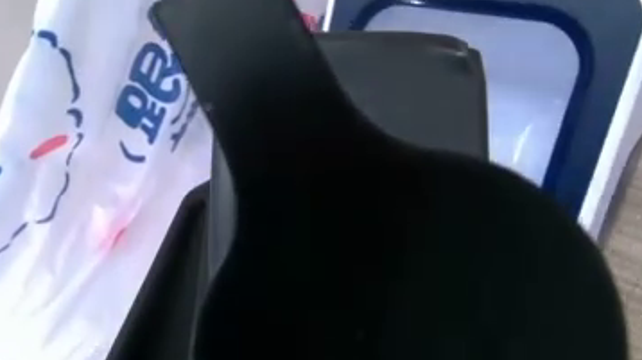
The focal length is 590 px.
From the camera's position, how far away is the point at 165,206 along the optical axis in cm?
22.1

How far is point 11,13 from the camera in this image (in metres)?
0.24

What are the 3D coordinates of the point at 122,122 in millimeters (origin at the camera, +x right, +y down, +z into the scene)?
(-70, -20, 204)

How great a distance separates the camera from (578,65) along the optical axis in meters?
0.17

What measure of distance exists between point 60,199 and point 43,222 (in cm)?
1.1

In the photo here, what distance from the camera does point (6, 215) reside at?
0.19 meters

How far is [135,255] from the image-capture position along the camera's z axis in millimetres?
222

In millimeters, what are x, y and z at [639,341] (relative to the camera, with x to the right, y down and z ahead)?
(105, 54, 198)

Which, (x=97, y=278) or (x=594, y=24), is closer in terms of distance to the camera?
(x=594, y=24)

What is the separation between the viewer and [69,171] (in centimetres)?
19.9

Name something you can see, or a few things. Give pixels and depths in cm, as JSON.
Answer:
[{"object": "scanner", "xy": [617, 33], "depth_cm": 16.4}]

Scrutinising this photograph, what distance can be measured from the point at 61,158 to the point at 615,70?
171 millimetres

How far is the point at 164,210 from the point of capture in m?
0.22

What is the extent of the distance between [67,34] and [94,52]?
0.037 ft

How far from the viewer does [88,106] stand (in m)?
0.19

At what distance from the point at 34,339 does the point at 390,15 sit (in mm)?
188
